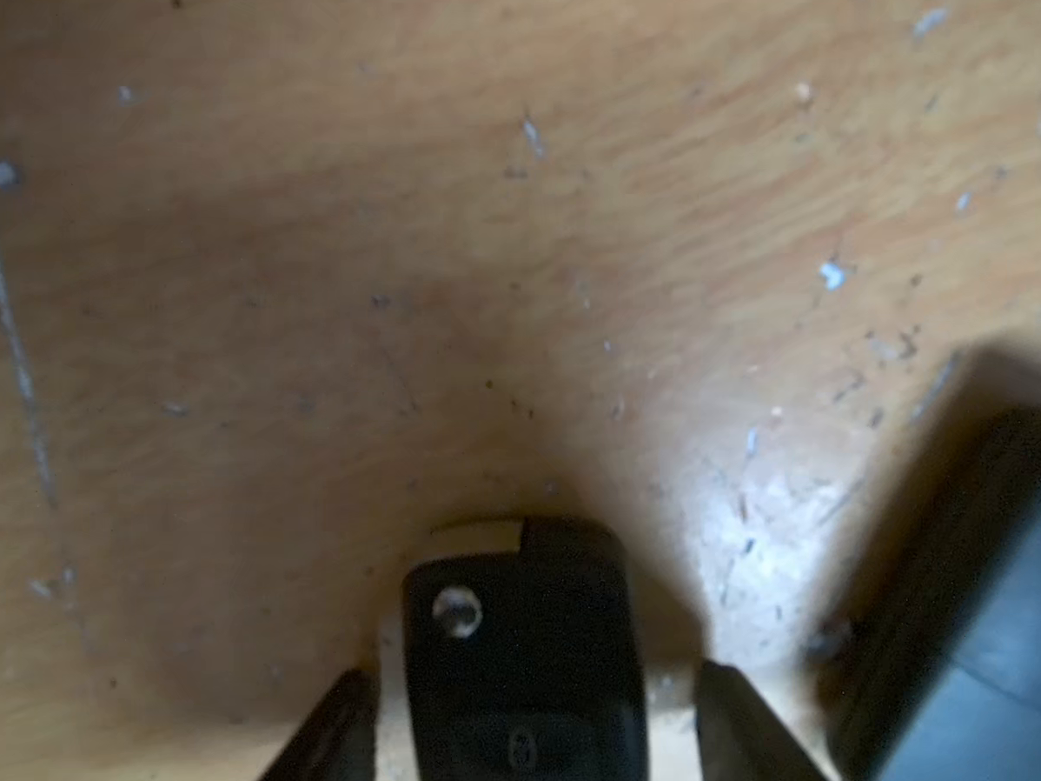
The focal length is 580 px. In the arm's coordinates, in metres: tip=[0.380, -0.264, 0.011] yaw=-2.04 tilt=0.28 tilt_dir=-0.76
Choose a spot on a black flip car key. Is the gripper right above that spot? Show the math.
Black flip car key: pixel (525, 702)
Where the gripper would land: (528, 694)
Error right in the picture ≈ -0.002 m
Error up in the picture ≈ 0.015 m
Picture right, in the arm's axes = (cos(yaw), sin(yaw)) = (cos(-2.04), sin(-2.04)) = (-0.452, -0.892)
Picture up, in the arm's axes = (-sin(yaw), cos(yaw)) = (0.892, -0.452)
Move = error right × picture right + error up × picture up = -0.002 × (-0.452, -0.892) + 0.015 × (0.892, -0.452) = (0.014, -0.005) m
Target = tip + move = (0.380, -0.264) + (0.014, -0.005) = (0.394, -0.269) m
Length of the move = √(0.014² + (-0.005)²) = 0.015 m
Lined up (within 0.02 m)? 0.015 < 0.02, so yes
